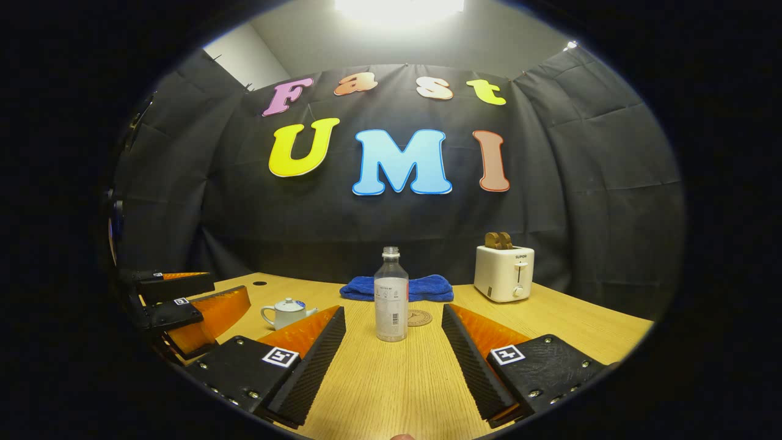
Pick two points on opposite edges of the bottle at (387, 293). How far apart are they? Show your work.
Actual span ~ 5.4 cm
Opposite edges: (374, 293), (408, 293)
Span in the image = 408 - 374 = 34 px
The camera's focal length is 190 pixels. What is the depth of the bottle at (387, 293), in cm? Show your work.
Distance = focal length * actual span / span in the image = 190 * 5.4 / 34 = 30.2 cm
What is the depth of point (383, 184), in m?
0.654
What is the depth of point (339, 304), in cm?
46.4
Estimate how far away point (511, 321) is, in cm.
31.4
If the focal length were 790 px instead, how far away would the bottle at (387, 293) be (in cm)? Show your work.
Distance = focal length * actual span / span in the image = 790 * 5.4 / 34 = 125.5 cm
